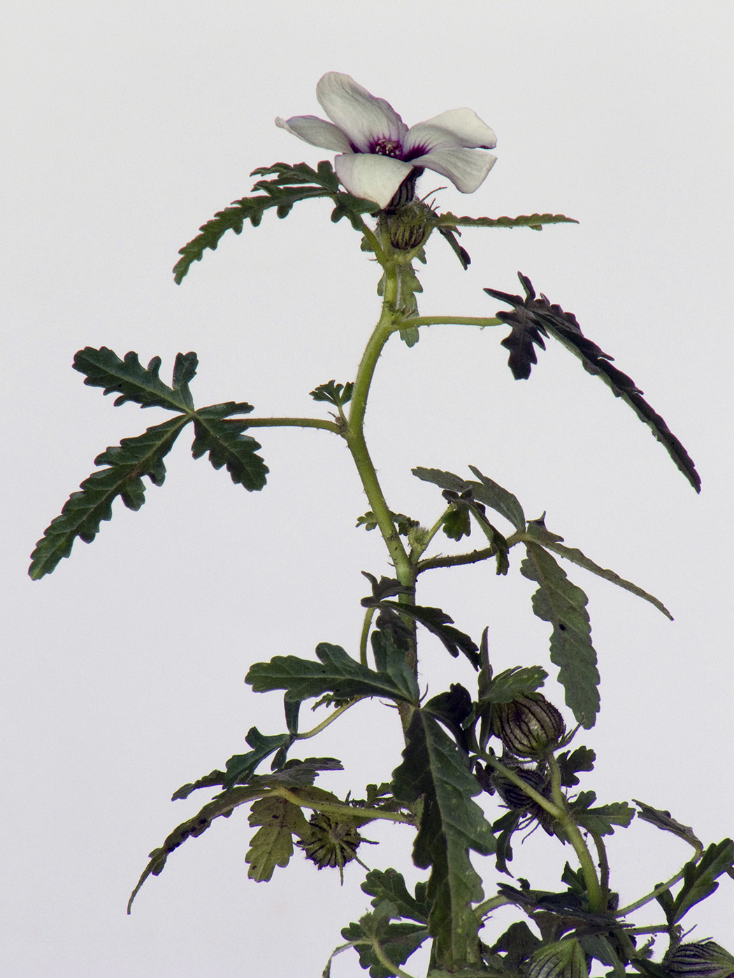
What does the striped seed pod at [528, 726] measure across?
15 mm
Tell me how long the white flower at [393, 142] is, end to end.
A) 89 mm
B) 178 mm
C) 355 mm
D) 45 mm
D)
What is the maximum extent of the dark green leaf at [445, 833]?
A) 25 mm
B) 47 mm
B)
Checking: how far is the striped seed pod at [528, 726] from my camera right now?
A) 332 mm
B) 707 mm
A)
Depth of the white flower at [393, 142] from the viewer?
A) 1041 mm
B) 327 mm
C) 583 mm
B)
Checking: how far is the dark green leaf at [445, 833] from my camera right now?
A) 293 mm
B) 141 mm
A)
